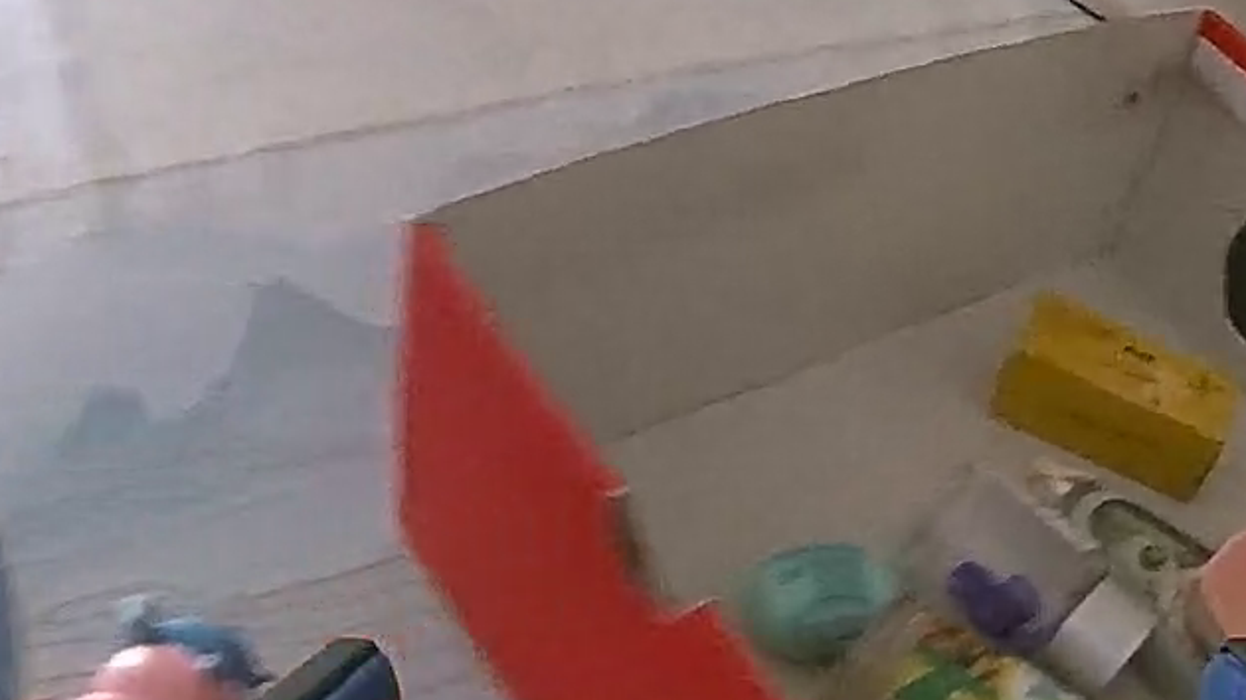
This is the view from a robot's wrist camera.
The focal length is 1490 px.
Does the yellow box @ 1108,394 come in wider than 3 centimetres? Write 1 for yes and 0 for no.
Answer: 1
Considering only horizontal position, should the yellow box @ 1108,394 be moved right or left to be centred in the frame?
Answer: left
